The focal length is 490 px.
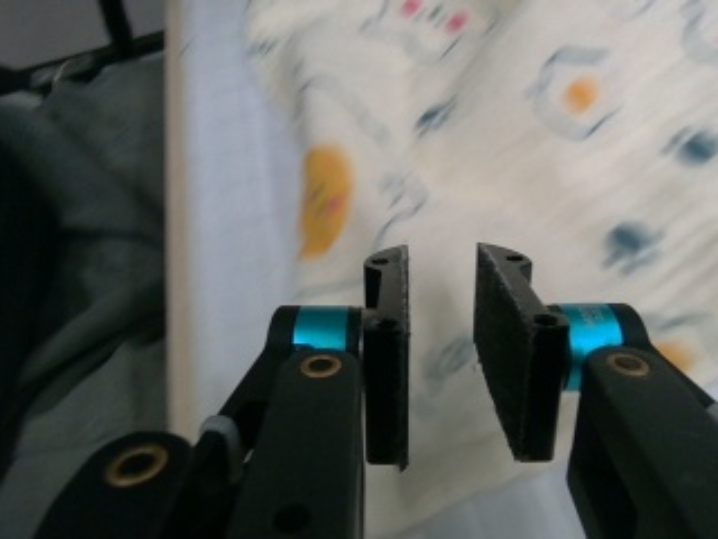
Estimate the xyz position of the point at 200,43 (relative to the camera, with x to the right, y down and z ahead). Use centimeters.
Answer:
(-7.7, -11.1, 24.4)

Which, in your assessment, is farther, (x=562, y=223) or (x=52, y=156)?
(x=52, y=156)

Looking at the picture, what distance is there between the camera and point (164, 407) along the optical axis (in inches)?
9.71

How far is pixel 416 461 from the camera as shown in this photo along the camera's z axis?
0.120 meters

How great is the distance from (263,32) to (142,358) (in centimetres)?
17.9

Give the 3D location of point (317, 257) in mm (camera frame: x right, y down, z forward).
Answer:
(-13, -4, 161)

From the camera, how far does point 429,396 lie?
0.128m

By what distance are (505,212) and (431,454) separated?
79 mm

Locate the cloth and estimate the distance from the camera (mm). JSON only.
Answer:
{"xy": [591, 135], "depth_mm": 165}

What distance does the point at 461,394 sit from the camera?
12.7 centimetres

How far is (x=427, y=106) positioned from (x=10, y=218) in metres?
0.244

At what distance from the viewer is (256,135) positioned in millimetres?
200

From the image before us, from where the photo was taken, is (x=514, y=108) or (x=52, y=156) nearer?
(x=514, y=108)

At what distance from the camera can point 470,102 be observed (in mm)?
185

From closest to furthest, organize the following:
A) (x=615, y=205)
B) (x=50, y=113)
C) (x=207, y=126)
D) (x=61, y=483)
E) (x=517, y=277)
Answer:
(x=517, y=277)
(x=615, y=205)
(x=207, y=126)
(x=61, y=483)
(x=50, y=113)

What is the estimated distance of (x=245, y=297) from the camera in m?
0.160

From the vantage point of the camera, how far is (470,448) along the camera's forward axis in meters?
0.119

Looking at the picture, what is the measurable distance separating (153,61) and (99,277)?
176 millimetres
